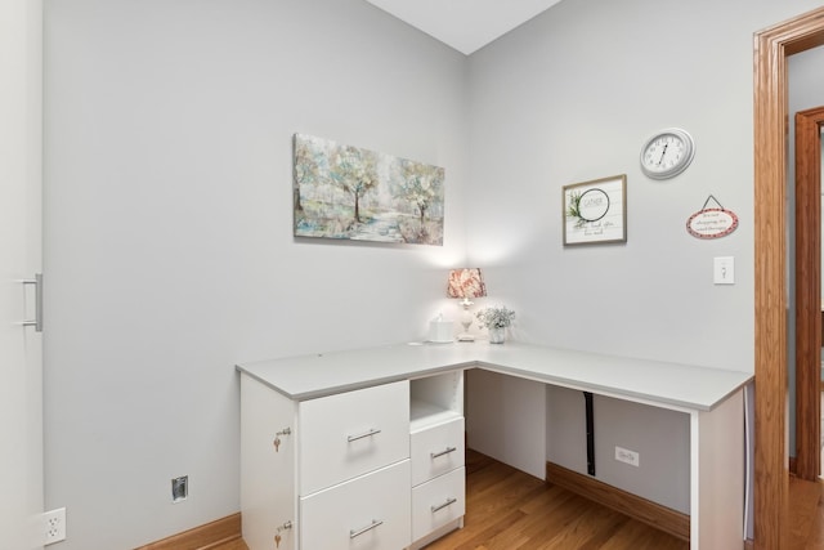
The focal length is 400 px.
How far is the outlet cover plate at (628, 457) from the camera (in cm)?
193.8
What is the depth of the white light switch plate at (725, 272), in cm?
162.4
